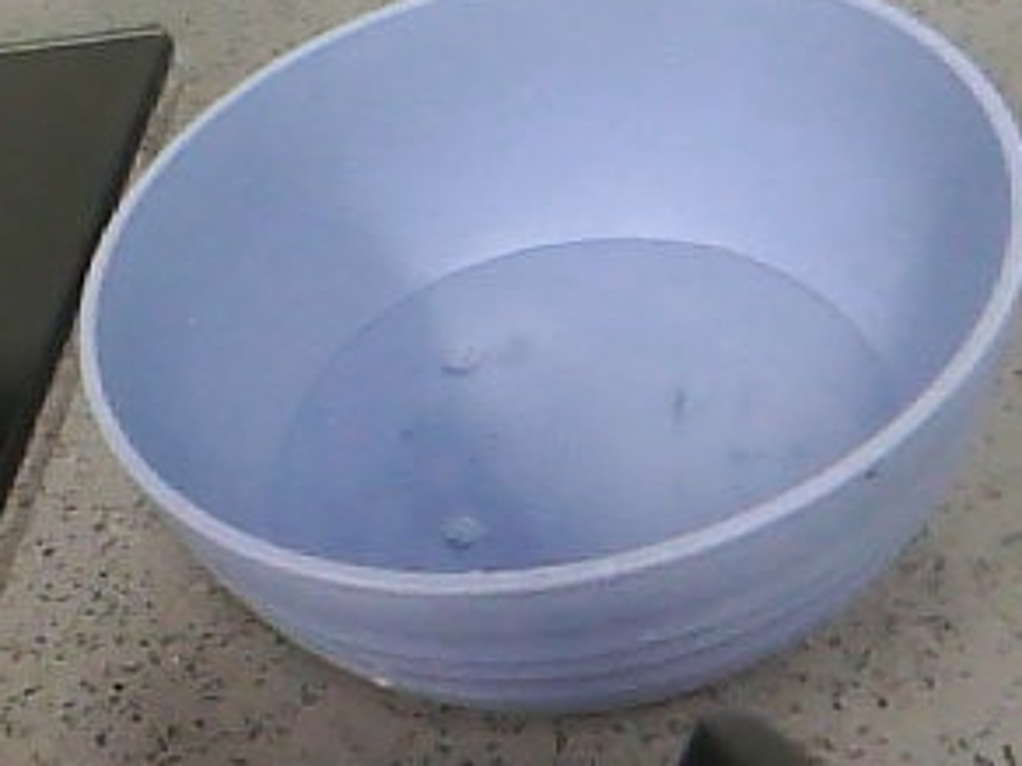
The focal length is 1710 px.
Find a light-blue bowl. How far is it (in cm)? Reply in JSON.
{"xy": [547, 334], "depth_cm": 33.5}
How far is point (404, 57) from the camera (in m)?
0.32
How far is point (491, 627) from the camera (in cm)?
22.6
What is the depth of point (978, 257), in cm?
26.2
